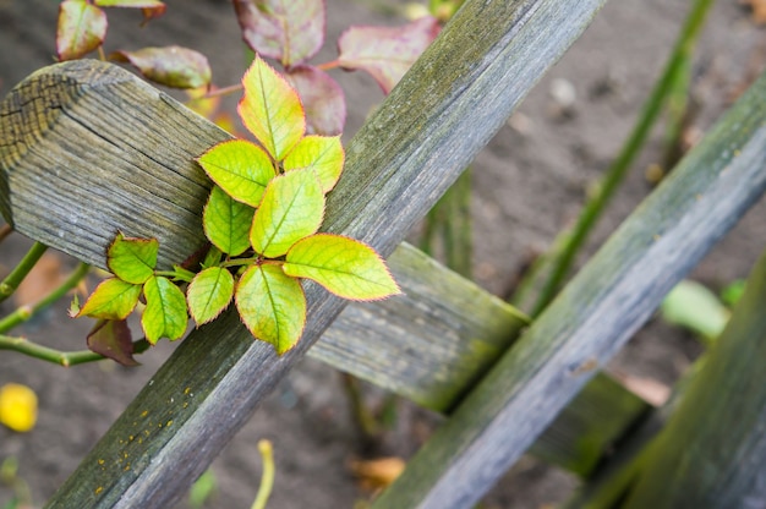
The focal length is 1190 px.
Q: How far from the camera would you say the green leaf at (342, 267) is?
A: From where the picture was taken, the green leaf at (342, 267) is about 35.3 cm away.
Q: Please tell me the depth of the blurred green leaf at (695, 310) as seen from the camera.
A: The distance between the lens and the blurred green leaf at (695, 310) is 79.5 cm.
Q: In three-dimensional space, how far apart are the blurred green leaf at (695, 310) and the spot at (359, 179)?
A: The blurred green leaf at (695, 310) and the spot at (359, 179) are 48.1 cm apart.
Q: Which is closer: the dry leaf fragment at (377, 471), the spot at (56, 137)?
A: Comparing how far the dry leaf fragment at (377, 471) and the spot at (56, 137) are from the camera, the nearer is the spot at (56, 137).
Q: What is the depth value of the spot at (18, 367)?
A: The distance between the camera and the spot at (18, 367) comes out to 70.1 cm.
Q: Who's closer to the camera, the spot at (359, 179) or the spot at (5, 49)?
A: Weighing the spot at (359, 179) against the spot at (5, 49) for camera distance, the nearer is the spot at (359, 179).
